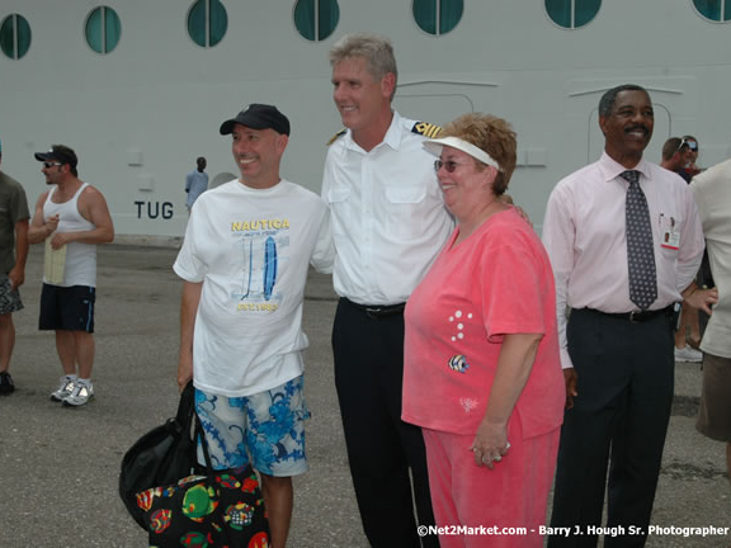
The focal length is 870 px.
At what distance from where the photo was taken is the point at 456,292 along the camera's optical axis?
2724 mm

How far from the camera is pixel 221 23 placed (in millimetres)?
20903

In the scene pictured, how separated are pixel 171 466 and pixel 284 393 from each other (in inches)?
21.2

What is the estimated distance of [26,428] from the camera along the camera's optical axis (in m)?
6.00

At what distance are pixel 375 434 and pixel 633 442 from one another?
3.49 feet

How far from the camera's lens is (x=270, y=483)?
12.3ft

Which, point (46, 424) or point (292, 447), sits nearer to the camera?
point (292, 447)

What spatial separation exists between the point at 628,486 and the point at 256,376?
1.60 meters

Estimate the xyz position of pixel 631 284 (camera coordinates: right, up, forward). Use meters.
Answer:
(1.06, -0.04, 3.48)

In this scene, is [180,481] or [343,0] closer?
[180,481]

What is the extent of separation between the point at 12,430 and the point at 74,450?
0.70m

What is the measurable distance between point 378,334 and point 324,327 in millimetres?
6492

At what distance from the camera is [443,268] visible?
283 centimetres

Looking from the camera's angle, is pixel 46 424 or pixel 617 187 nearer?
pixel 617 187

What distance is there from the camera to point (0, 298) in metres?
6.95

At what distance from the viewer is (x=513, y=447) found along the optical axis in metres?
2.71

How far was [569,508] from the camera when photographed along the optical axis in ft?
11.9

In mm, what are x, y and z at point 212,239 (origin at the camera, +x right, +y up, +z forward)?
(-637, 145, 3615)

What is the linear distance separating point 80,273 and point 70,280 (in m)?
0.09

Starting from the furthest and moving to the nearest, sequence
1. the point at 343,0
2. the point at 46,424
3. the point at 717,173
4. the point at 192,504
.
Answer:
the point at 343,0
the point at 46,424
the point at 717,173
the point at 192,504

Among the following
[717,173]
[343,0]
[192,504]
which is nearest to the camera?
[192,504]

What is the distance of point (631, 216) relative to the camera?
352cm

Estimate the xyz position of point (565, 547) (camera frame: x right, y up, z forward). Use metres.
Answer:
(0.82, -1.13, 3.59)
